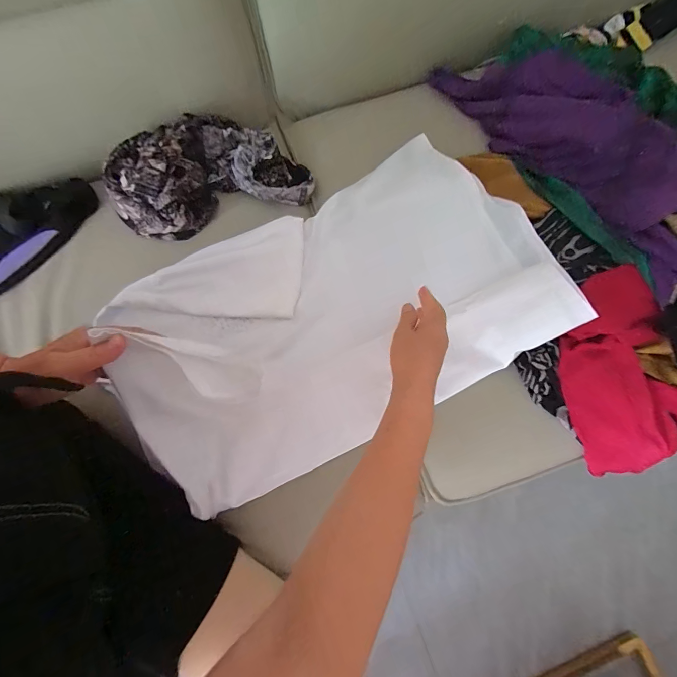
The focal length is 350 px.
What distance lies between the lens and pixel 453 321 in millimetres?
508

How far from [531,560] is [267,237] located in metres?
0.829

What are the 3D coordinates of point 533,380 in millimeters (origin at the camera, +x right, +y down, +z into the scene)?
(268, 58, 482)

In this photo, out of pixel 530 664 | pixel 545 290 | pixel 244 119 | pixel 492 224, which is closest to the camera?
pixel 545 290

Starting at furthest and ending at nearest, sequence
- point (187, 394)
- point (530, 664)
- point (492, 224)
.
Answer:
point (530, 664)
point (492, 224)
point (187, 394)

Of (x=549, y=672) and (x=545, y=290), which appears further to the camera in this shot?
(x=549, y=672)

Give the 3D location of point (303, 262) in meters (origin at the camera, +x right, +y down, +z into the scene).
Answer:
(-0.053, -0.114, 0.525)

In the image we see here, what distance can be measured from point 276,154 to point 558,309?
0.466m

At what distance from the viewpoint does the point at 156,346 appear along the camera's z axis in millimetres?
323

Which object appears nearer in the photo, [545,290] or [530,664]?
[545,290]

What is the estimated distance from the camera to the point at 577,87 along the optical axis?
52.4 centimetres

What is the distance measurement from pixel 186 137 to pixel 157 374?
365mm

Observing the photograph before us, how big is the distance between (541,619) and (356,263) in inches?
34.31

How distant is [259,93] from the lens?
0.584 m

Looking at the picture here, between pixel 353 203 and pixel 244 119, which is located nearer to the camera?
pixel 353 203

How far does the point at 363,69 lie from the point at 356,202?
28.2 centimetres

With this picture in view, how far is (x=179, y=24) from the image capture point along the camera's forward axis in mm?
476

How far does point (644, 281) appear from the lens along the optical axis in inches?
17.84

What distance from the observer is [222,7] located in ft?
1.551

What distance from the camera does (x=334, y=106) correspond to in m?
0.642

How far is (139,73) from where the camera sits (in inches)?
20.23

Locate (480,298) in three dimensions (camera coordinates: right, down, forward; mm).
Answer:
(202, -57, 500)

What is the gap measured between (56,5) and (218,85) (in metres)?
0.201
